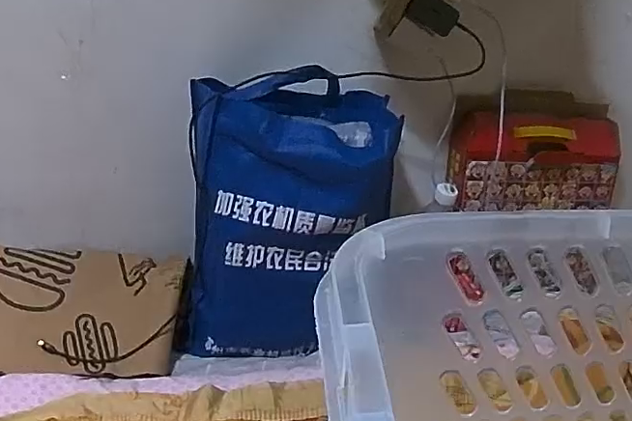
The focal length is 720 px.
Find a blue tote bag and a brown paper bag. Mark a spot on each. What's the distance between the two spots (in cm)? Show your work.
Blue tote bag: at (290, 170), depth ≈ 81.2 cm
Brown paper bag: at (86, 314), depth ≈ 86.9 cm
Gap in the image plane ≈ 32.2 cm
Depth gap = 86.9 - 81.2 = 5.7 cm
Distance = √(gap in the image plane² + depth gap²) = √(32.2² + 5.7²) = 32.7 cm
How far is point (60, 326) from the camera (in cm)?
85.1
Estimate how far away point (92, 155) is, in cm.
87.1
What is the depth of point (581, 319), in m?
0.263
